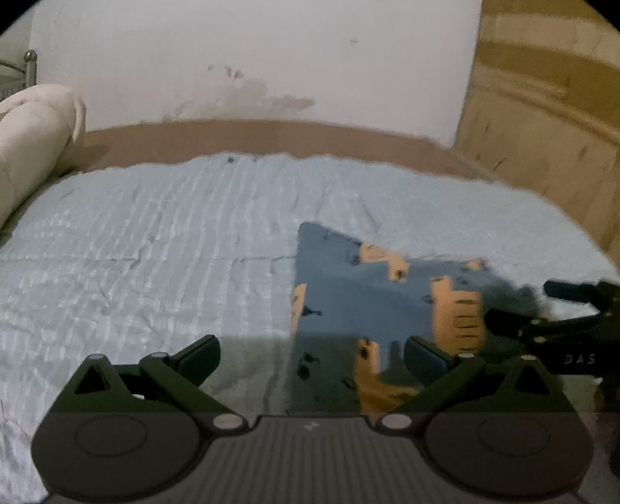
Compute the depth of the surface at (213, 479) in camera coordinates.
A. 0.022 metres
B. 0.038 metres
B. 0.038 metres
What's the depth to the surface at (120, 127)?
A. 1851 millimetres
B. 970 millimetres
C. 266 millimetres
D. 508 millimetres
B. 970 millimetres
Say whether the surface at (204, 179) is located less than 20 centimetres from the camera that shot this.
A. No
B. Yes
A. No
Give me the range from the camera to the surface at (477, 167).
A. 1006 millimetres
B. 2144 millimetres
A. 1006 millimetres
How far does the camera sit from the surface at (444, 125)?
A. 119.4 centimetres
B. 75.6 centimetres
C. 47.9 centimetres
A. 119.4 centimetres
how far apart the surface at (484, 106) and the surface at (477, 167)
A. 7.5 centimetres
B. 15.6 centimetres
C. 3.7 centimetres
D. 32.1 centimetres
D. 32.1 centimetres
